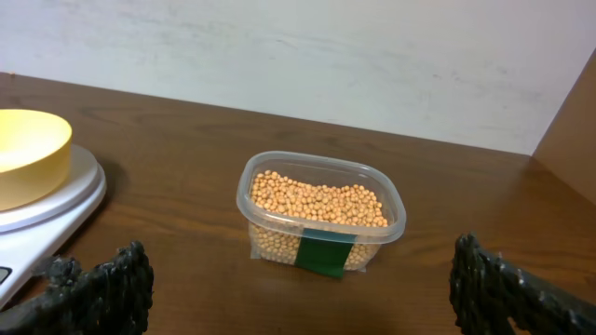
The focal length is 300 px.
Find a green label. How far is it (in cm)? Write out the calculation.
Position in the image: (321, 256)
Opposite edges: (300, 245), (346, 257)
Size in the image = sqrt((346 - 300)^2 + (257 - 245)^2) = 48 px
Real size: about 4.5 cm
Depth = focal length * real size / size in the image = 300 * 4.5 / 48 = 28.1 cm
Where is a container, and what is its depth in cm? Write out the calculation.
Position in the image: (276, 228)
Opposite edges: (237, 201), (404, 224)
Size in the image = sqrt((404 - 237)^2 + (224 - 201)^2) = 169 px
Real size: about 15.2 cm
Depth = focal length * real size / size in the image = 300 * 15.2 / 169 = 27.0 cm
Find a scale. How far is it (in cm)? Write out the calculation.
Position in the image: (38, 224)
Opposite edges: (20, 206), (60, 245)
Size in the image = sqrt((60 - 20)^2 + (245 - 206)^2) = 56 px
Real size: about 4.5 cm
Depth = focal length * real size / size in the image = 300 * 4.5 / 56 = 24.1 cm
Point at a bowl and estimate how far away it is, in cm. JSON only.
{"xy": [35, 131], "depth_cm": 30.6}
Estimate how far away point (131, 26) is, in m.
0.531
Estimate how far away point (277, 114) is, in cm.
62.1
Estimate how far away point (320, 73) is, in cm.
57.9
